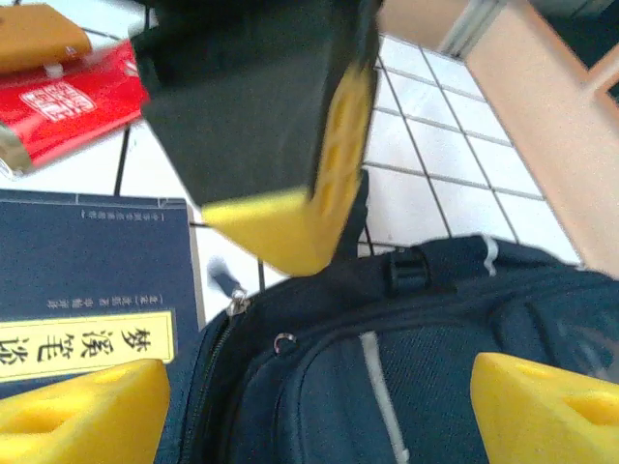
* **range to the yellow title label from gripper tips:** 160 mm
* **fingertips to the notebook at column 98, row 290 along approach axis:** 110 mm
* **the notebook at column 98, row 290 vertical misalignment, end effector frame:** down by 51 mm
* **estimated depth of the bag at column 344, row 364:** 192 mm
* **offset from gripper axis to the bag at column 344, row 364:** right by 16 mm / down by 72 mm
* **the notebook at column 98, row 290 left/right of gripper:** left
